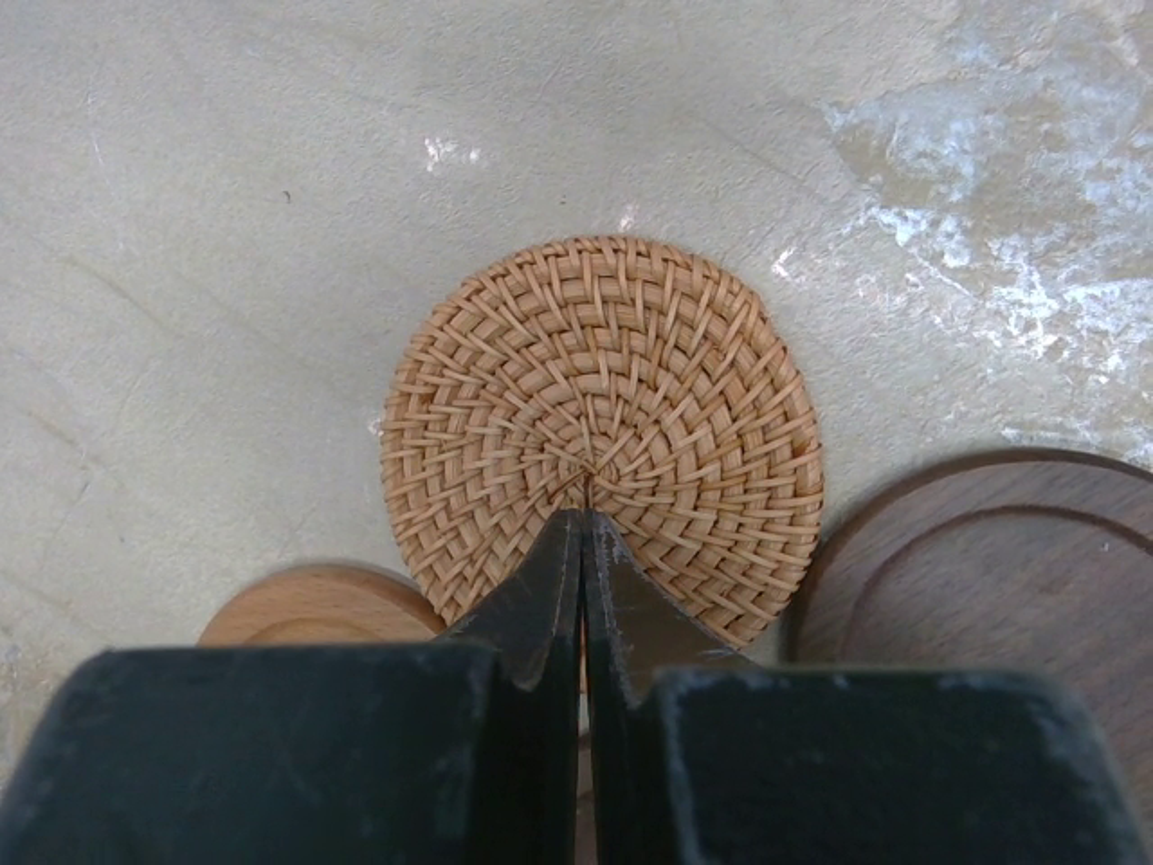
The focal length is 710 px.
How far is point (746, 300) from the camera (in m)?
0.142
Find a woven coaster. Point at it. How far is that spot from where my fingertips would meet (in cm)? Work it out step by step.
Where the fingertips would meet: at (584, 529), depth: about 14.9 cm
Woven coaster: at (609, 373), depth: about 14.8 cm
Forward = object depth - fingertip depth = 14.8 - 14.9 = -0.1 cm
Right of the fingertips: about 0.5 cm
Down from the fingertips: about -3.2 cm
Straight-line distance = sqrt(forward^2 + right^2 + down^2) = sqrt((-0.1)^2 + 0.5^2 + (-3.2)^2) = 3.2 cm
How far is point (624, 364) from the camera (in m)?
0.147
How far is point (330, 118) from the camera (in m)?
0.161
